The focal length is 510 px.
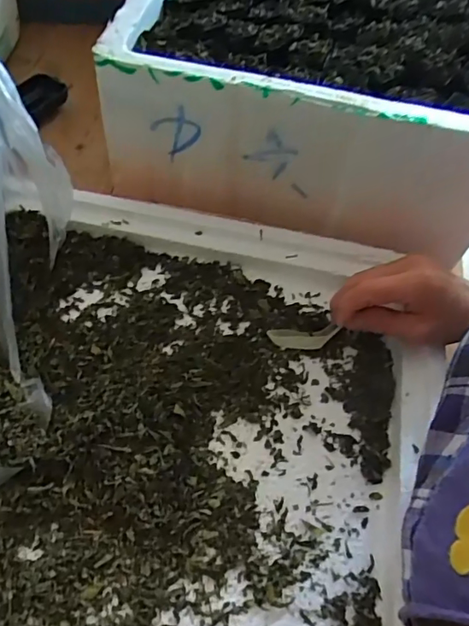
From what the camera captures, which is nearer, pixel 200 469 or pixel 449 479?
pixel 449 479

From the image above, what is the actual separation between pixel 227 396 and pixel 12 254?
0.763 feet

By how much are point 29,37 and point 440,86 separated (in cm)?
53.9

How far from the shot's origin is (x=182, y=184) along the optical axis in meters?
0.52

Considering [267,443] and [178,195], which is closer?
[267,443]

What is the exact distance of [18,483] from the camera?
13.97 inches

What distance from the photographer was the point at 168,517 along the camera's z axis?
1.177 ft

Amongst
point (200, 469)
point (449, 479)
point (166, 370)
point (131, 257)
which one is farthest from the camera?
point (131, 257)

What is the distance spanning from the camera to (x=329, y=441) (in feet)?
1.35

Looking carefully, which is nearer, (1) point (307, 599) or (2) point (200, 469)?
(1) point (307, 599)

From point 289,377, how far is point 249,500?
0.364 ft

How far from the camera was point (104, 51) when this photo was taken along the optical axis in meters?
0.43

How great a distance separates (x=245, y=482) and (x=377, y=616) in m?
0.12

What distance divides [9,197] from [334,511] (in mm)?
406

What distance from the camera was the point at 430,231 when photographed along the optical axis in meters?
0.49

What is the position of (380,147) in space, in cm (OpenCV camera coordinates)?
(11.8, -13.5, 43.7)

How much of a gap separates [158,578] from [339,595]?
0.12 metres

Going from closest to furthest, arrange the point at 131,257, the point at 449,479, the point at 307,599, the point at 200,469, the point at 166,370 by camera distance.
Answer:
the point at 449,479
the point at 307,599
the point at 200,469
the point at 166,370
the point at 131,257

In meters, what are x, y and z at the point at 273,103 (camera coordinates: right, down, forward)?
(0.030, -0.169, 0.427)

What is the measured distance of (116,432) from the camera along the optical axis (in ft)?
1.22

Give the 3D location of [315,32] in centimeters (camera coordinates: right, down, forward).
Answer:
(7.4, -26.3, 50.2)

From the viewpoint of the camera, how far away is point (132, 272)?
480 millimetres

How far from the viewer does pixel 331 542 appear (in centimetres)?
36.8
